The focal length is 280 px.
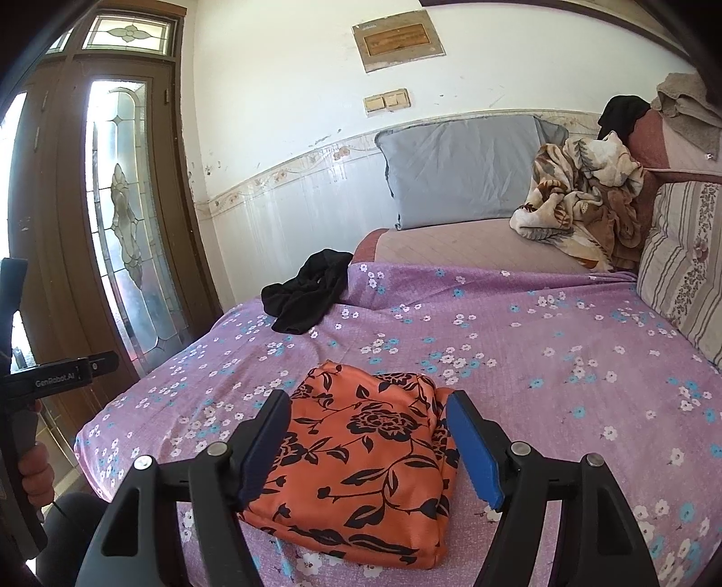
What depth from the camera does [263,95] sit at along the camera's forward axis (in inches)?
36.26

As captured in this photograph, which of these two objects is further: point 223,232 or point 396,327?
point 223,232

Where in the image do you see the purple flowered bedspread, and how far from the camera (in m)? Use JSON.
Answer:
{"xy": [519, 361], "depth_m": 0.403}

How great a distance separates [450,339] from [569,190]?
0.571 metres

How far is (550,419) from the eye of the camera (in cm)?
27.1

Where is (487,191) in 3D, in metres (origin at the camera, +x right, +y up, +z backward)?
(0.367, 0.386, -0.724)

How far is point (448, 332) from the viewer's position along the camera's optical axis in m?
0.558

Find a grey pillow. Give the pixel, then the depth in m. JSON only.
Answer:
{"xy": [460, 167], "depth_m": 0.736}

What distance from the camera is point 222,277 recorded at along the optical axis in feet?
4.413

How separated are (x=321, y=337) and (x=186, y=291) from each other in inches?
36.46

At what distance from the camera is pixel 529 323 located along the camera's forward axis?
1.658 ft

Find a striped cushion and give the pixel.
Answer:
(682, 266)

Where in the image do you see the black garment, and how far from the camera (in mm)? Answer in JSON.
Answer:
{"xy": [307, 293], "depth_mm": 792}

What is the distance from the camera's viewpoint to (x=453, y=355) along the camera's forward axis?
47.4 cm

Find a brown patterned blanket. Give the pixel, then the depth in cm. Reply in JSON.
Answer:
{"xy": [582, 198], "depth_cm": 53.4}

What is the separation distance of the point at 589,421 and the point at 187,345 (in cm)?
144.6

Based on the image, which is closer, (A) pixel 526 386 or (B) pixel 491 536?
(B) pixel 491 536

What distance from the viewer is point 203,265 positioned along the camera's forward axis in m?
1.228

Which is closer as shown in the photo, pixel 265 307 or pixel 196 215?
pixel 265 307

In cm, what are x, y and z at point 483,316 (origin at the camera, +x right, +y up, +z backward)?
(26.5, 0.4, -58.6)

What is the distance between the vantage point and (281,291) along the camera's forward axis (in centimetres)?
81.1

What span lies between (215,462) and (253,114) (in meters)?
1.444
